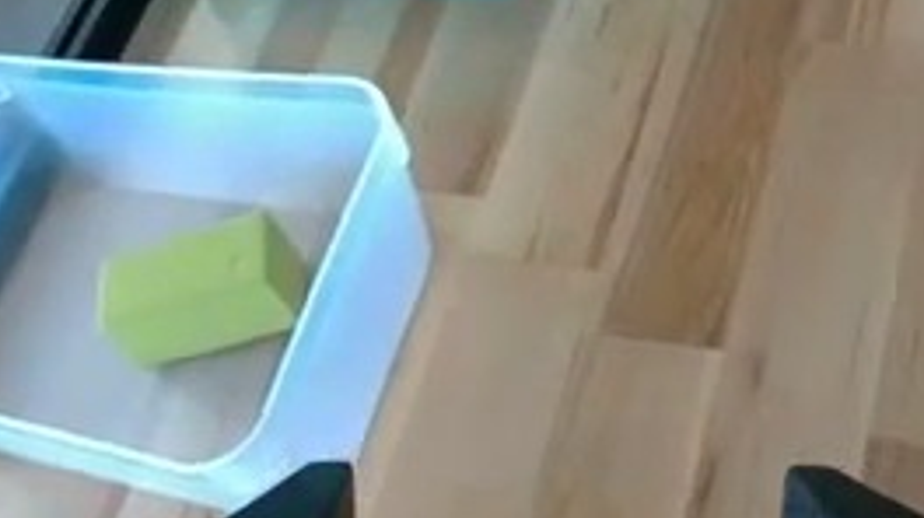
In normalised coordinates running from -1 at the right edge to +1 at the left edge, is the yellow-green block near (x=201, y=295)'s horizontal coordinate negative or positive?
(A) positive
(B) negative
A
With pixel columns counted from the left edge, is the yellow-green block near (x=201, y=295)'s column minus the centre column positive or negative?
(A) positive
(B) negative
B
